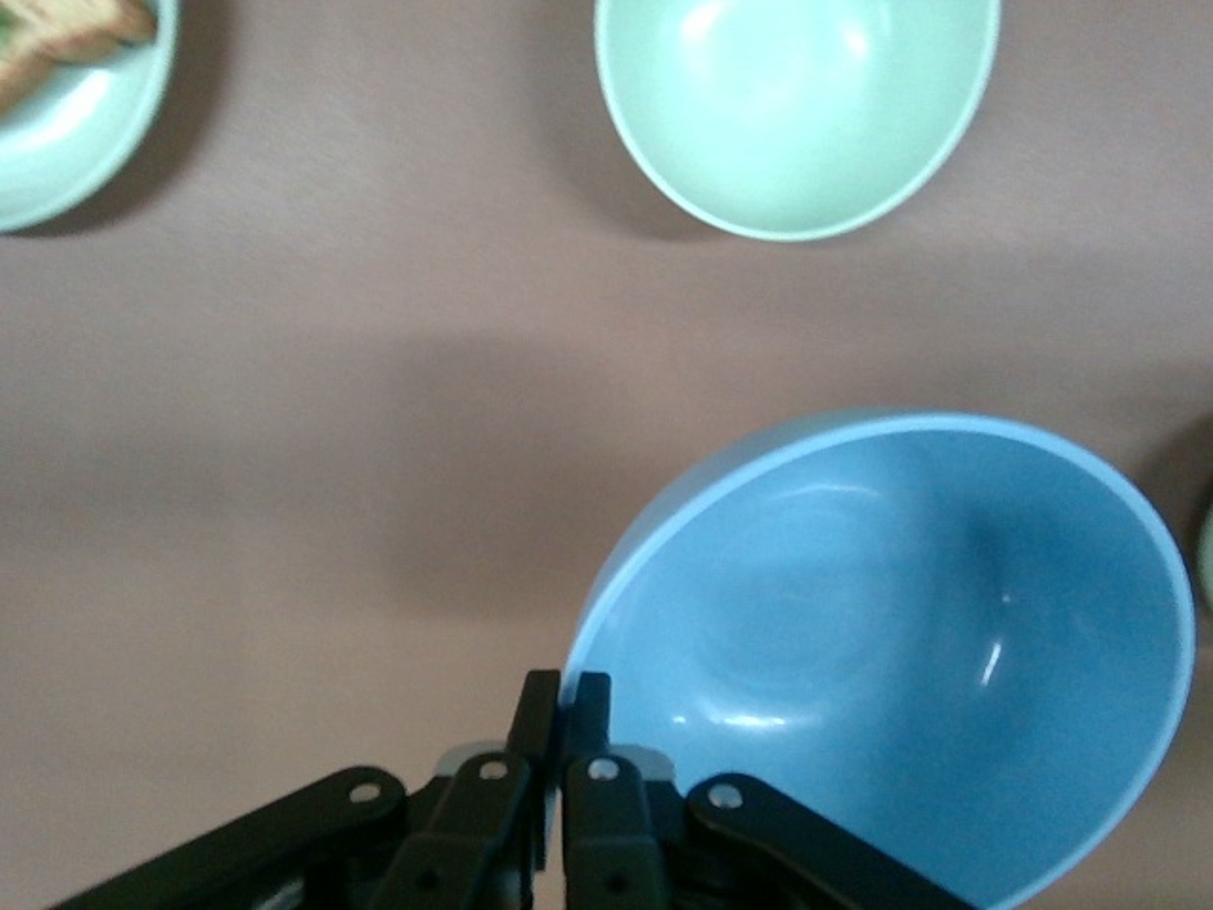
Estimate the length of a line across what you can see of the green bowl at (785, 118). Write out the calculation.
True span ~ 12.2 cm
Edges: (615, 120), (969, 120)
Apparent span = 969 - 615 = 354 px
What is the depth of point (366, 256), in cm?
31.4
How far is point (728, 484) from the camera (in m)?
0.130
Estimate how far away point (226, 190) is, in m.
0.304
